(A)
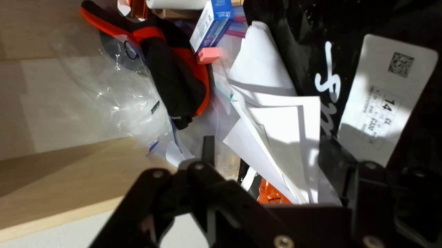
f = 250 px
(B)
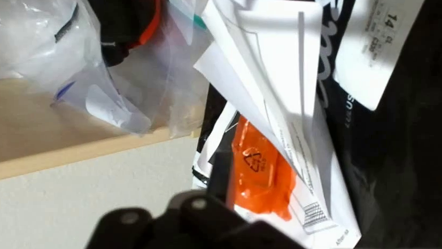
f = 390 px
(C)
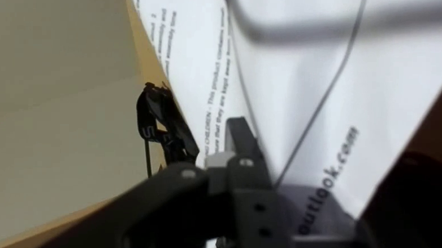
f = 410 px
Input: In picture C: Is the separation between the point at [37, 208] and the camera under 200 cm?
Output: yes
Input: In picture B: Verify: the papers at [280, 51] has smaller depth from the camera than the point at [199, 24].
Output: yes
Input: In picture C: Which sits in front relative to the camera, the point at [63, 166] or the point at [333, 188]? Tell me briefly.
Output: The point at [333, 188].
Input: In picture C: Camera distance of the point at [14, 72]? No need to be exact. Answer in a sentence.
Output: It's 127 cm away.
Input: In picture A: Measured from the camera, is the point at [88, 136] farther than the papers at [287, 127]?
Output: yes
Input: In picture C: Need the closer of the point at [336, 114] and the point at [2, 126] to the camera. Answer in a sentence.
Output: The point at [336, 114] is closer.
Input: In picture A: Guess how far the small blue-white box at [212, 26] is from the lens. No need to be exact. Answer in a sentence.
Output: Its depth is about 35 cm.
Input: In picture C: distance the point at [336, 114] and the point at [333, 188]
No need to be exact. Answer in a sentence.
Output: It's about 2 cm.
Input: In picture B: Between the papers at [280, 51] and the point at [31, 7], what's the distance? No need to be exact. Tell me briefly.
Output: Around 43 cm, point to point.
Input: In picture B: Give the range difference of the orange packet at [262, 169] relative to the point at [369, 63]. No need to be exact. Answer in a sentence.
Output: The orange packet at [262, 169] is farther by 13 cm.
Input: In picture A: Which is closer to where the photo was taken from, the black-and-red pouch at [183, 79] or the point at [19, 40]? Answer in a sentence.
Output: The black-and-red pouch at [183, 79] is closer to the camera.
